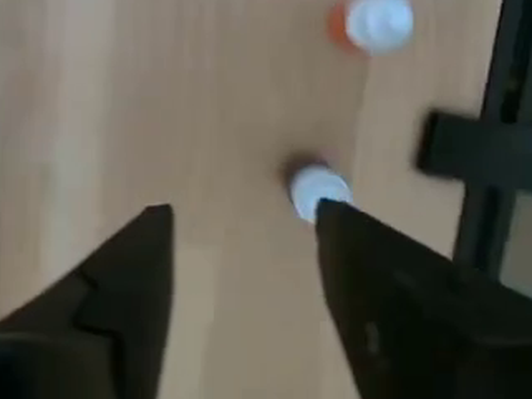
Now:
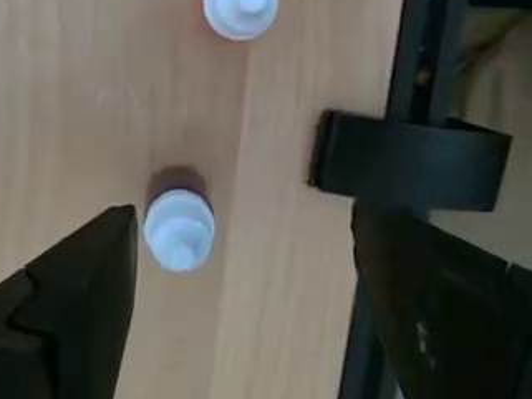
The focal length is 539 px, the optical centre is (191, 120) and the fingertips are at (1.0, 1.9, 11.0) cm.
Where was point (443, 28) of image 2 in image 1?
[531, 46]
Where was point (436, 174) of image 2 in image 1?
[524, 165]
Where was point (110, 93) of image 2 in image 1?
[254, 90]
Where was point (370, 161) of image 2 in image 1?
[468, 152]
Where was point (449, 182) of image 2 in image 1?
out of view
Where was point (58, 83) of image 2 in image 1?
[212, 82]
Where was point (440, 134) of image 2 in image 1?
[525, 133]
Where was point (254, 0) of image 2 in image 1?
[378, 21]
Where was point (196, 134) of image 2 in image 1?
[323, 124]
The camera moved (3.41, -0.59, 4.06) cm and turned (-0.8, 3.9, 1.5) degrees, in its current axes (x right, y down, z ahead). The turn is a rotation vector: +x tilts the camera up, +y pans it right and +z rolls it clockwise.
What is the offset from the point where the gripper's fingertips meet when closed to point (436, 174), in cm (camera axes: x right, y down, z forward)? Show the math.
Same point in image 1: (524, 165)
Lens distortion: small
With the camera's turn undone = (524, 165) rotated by (0.8, -3.9, -1.5) degrees = (476, 148)
Shift in x = 476 - 436 = 40 px
Pixels from centre = 476 - 191 = 285 px
Depth = (focal length * move right - pixels from centre * move ahead) / shift = (539 * 3.41 - 285 * 4.06) / 40 = (1837.99 - 1157.1) / 40 = 680.89 / 40 = 17.0 cm
Right of the camera = (x - centre x) * depth / focal length = (436 - 191) * 17.0 / 539 = 7.7 cm
Down from the camera = (y - centre y) * depth / focal length = (174 - 120) * 17.0 / 539 = 1.7 cm
Offset = (right, down, depth) - fingertips = (7.7, 1.7, 17.0) - (1.0, 1.9, 11.0) = (6.7, -0.2, 6.0) cm
Between the fingers? no
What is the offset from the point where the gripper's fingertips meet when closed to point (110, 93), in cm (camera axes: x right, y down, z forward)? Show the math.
Same point in image 1: (254, 90)
Lens distortion: small
With the camera's turn undone = (254, 90) rotated by (0.8, -3.9, -1.5) degrees = (216, 81)
Shift in x = 216 - 110 = 106 px
Pixels from centre = 216 - 191 = 25 px
Depth = (focal length * move right - pixels from centre * move ahead) / shift = (539 * 3.41 - 25 * 4.06) / 106 = (1837.99 - 101.5) / 106 = 1736.49 / 106 = 16.4 cm
Right of the camera = (x - centre x) * depth / focal length = (110 - 191) * 16.4 / 539 = -2.5 cm
Down from the camera = (y - centre y) * depth / focal length = (93 - 120) * 16.4 / 539 = -0.8 cm
Offset = (right, down, depth) - fingertips = (-2.5, -0.8, 16.4) - (1.0, 1.9, 11.0) = (-3.5, -2.7, 5.4) cm
Between the fingers? no
